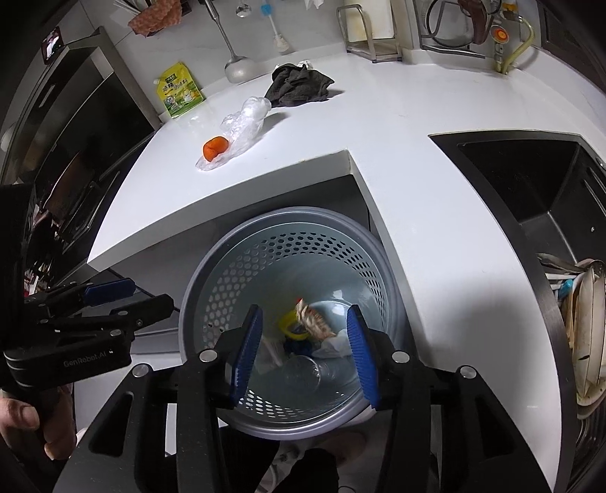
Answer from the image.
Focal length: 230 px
Judging by eye, the spot at (314, 317) is 0.439 metres from the camera.
Measured from the camera, the spot at (248, 361) is 0.083 metres away.
Relative to the camera, the spot at (433, 381) sits at a depth of 0.067 metres.
The photo places the spot at (347, 242) at a depth of 0.275 metres.
The spot at (127, 357) and the spot at (314, 317) are 0.372 metres apart.
From the lens, the spot at (386, 369) is about 0.071 metres away.
The spot at (127, 357) is at a depth of 0.091 metres.
